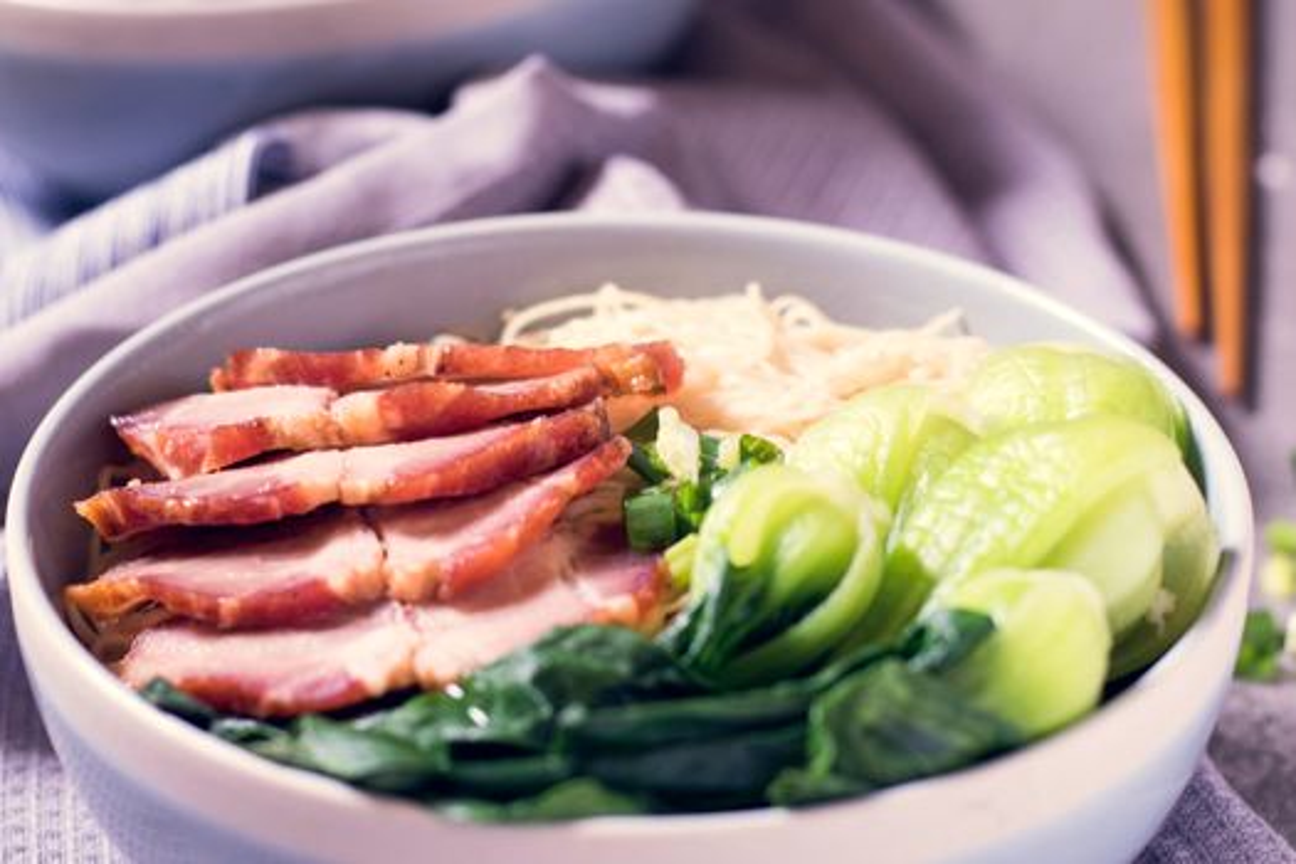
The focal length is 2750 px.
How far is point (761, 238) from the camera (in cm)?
50.0
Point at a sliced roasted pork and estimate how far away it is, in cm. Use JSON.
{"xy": [403, 635], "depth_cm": 38.3}
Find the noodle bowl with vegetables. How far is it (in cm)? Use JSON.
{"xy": [650, 554], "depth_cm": 41.0}
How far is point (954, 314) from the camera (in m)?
0.483
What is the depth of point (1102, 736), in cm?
35.9
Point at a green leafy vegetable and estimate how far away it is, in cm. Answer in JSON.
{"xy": [601, 731], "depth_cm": 35.0}
